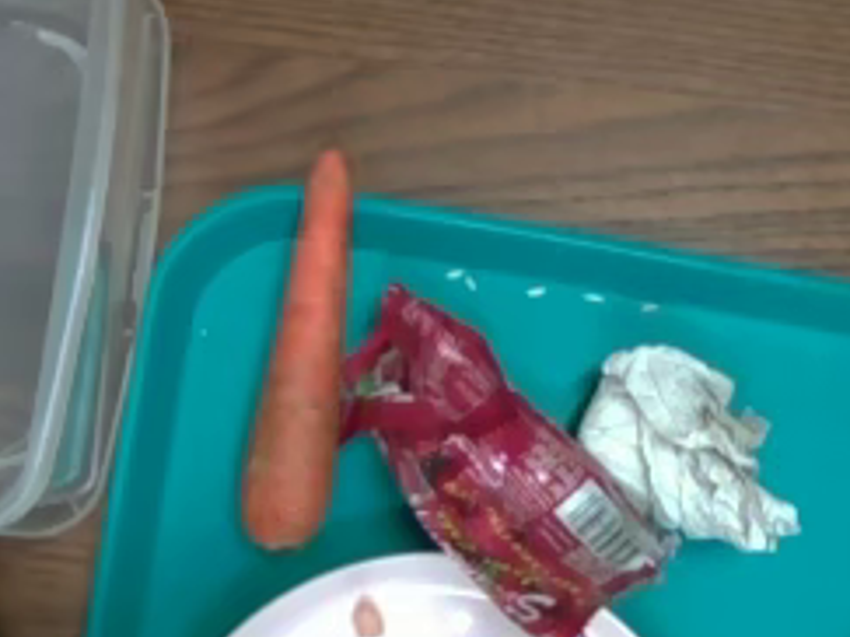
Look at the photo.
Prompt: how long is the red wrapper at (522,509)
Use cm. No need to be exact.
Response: Around 11 cm, longest side.

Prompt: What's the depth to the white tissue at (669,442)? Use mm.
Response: It's 364 mm away.

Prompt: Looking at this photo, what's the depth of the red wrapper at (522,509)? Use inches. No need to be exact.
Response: Around 15 in.

